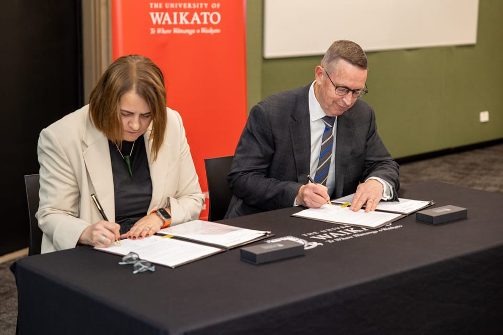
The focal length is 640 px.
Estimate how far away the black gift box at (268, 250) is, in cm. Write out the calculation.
Edge pixels: (240, 257), (304, 246)
Real size ≈ 18.9 cm
Size in pixels = √((304 - 240)² + (257 - 246)²) = 65 px
Depth = focal length × real size / size in pixels = 640 × 18.9 / 65 = 186.1 cm
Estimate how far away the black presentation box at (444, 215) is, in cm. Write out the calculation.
Edge pixels: (416, 220), (467, 210)
Real size ≈ 19.0 cm
Size in pixels = √((467 - 416)² + (220 - 210)²) = 52 px
Depth = focal length × real size / size in pixels = 640 × 19.0 / 52 = 233.8 cm
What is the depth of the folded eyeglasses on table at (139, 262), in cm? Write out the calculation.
Edge pixels: (126, 254), (153, 271)
Real size ≈ 8.9 cm
Size in pixels = √((153 - 126)² + (271 - 254)²) = 32 px
Depth = focal length × real size / size in pixels = 640 × 8.9 / 32 = 178.0 cm
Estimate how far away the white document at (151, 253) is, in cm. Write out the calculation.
Edge pixels: (94, 248), (223, 250)
Real size ≈ 39.1 cm
Size in pixels = √((223 - 94)² + (250 - 248)²) = 129 px
Depth = focal length × real size / size in pixels = 640 × 39.1 / 129 = 194.0 cm
